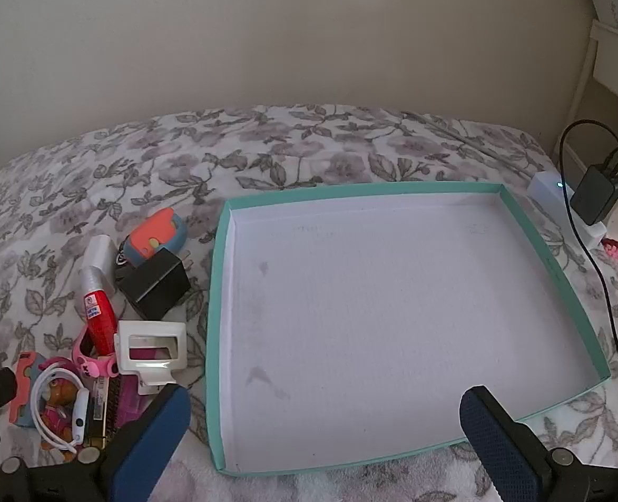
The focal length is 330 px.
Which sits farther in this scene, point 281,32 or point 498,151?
point 281,32

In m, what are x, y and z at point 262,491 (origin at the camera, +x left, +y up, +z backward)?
(0.031, -0.145, -0.157)

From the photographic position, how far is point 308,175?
1.182ft

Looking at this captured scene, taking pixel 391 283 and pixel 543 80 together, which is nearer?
pixel 391 283

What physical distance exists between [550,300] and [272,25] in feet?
1.81

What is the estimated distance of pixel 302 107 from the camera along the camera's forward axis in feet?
1.65

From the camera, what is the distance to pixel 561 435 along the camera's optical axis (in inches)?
6.15

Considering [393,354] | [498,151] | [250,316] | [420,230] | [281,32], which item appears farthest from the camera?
[281,32]

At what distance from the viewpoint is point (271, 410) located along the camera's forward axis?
0.19 m

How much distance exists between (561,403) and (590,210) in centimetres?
22.9

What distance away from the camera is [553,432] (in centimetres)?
16.0

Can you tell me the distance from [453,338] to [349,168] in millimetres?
224

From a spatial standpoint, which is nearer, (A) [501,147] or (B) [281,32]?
(A) [501,147]

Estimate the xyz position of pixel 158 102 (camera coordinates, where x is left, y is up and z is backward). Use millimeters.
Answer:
(300, 305, -552)

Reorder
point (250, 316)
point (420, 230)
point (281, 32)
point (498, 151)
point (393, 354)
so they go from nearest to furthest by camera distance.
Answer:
point (393, 354) → point (250, 316) → point (420, 230) → point (498, 151) → point (281, 32)

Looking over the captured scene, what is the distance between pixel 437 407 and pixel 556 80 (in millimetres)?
614

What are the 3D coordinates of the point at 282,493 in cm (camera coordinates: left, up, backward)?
(1.8, -14.5, -15.6)

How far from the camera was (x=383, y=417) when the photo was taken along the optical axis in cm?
18.4

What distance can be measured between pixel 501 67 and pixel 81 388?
27.68 inches

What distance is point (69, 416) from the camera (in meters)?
0.17

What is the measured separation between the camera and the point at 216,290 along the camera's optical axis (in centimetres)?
23.0

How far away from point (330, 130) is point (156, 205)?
252 mm

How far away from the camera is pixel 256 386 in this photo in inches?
8.03
